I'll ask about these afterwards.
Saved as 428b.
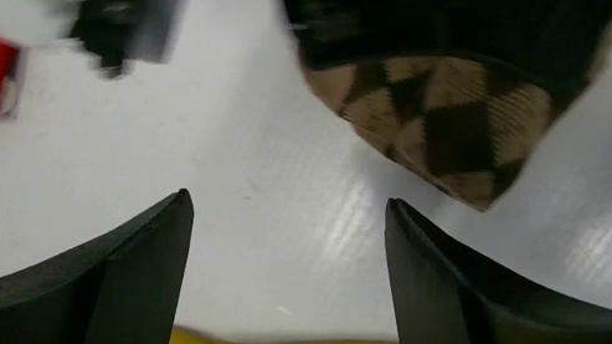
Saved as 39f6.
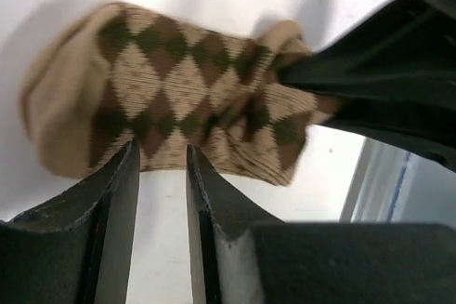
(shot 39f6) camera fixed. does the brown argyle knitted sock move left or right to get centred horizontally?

right

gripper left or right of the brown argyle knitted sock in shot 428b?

left

